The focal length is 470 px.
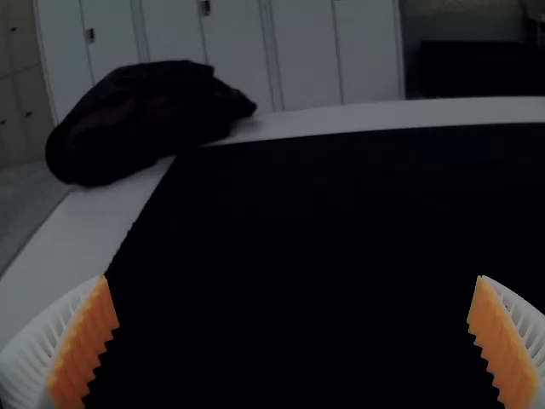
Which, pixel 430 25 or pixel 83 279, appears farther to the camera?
pixel 430 25

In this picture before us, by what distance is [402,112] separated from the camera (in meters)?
1.011

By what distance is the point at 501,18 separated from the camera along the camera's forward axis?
3632 mm

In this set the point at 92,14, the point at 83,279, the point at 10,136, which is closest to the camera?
the point at 83,279

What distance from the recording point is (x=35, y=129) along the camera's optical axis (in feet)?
12.001

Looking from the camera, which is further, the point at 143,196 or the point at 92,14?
the point at 92,14

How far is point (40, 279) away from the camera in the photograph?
1.790ft

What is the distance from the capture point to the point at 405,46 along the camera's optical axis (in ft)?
12.470

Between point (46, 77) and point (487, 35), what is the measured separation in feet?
13.187

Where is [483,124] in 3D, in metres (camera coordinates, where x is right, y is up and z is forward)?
(0.370, 0.175, 0.853)

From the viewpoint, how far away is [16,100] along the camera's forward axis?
350.6cm

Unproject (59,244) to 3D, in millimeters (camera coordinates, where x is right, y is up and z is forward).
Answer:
(-363, -49, 630)

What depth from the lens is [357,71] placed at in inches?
136.85

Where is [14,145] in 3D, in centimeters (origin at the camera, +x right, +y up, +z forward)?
(-274.9, 65.7, 371.5)

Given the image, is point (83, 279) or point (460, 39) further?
point (460, 39)

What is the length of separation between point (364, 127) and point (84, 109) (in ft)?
1.927

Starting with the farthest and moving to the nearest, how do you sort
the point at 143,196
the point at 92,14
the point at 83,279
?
the point at 92,14
the point at 143,196
the point at 83,279

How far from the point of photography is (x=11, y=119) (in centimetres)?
359.0

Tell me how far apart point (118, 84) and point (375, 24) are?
2.841 meters

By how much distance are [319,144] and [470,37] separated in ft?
11.865

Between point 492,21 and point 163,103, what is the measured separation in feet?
12.559

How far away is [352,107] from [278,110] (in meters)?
2.639

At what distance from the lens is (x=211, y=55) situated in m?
3.413
